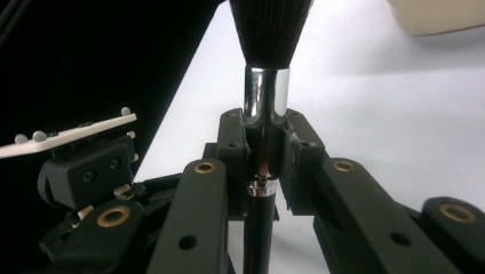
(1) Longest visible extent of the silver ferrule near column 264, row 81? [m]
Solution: About 0.042 meters, I think.
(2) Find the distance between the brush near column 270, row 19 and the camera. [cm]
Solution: Somewhere near 7.4 centimeters.
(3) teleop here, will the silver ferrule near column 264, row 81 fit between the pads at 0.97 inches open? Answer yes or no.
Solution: Yes.
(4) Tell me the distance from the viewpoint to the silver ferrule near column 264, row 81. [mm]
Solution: About 86 millimeters.
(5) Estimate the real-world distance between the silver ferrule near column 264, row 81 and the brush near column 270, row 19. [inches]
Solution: The distance is about 0.8 inches.
